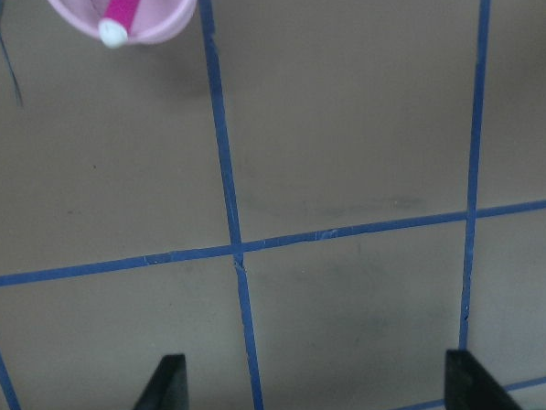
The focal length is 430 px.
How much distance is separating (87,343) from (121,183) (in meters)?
0.166

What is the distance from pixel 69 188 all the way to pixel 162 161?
0.271 ft

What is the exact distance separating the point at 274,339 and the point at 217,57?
0.926 feet

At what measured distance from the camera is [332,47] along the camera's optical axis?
1.187 ft

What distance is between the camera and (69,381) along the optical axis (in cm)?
42.5

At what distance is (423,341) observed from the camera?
18.57 inches

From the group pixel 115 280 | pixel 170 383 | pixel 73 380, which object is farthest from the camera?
pixel 73 380

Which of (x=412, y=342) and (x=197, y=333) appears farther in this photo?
(x=412, y=342)

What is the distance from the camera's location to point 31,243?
379mm

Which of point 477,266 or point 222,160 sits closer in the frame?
point 222,160

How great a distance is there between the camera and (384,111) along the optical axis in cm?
38.5

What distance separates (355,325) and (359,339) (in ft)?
0.062

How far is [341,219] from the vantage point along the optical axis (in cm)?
41.2

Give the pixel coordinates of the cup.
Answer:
[165,16]

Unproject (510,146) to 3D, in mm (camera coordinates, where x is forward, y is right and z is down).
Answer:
(413, 234, -57)

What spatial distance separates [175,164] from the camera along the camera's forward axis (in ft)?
1.228

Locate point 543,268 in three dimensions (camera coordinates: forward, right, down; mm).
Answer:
(464, 300, 70)

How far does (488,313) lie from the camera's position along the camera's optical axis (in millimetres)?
472
